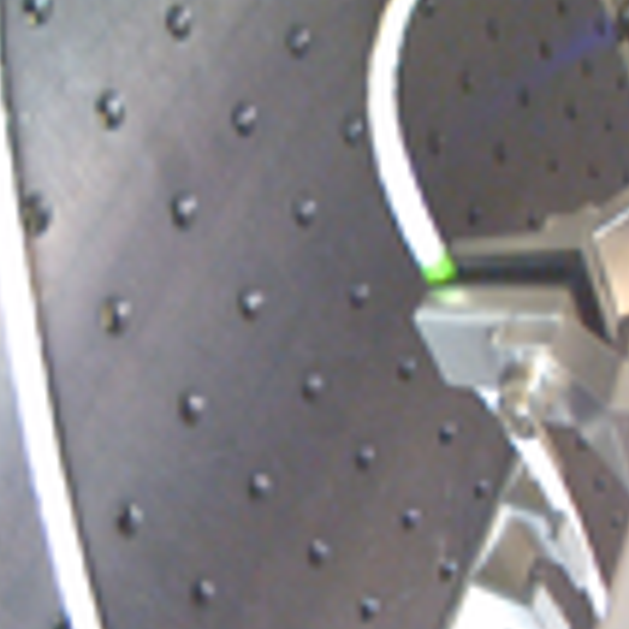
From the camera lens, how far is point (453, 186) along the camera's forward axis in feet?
0.641

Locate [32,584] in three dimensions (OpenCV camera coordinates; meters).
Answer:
(-0.059, 0.043, 0.118)

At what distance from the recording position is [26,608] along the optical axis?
0.117m

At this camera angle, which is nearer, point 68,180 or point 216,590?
point 68,180

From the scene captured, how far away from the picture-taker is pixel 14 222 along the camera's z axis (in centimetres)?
11.4

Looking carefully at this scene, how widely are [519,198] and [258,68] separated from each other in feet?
0.364

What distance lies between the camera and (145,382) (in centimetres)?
13.5

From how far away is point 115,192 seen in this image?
130 millimetres

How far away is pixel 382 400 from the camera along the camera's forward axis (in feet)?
0.580

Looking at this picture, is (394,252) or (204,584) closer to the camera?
(204,584)

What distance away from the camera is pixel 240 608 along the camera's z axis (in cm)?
14.9

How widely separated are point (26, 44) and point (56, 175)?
0.073 feet

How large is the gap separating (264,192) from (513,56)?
117mm

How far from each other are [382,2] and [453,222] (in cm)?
5.7

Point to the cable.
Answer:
[382,109]

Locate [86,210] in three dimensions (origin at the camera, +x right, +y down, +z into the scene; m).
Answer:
(-0.049, -0.017, 0.126)

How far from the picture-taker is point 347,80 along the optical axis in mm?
169

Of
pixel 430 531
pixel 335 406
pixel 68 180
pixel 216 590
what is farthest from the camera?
pixel 430 531
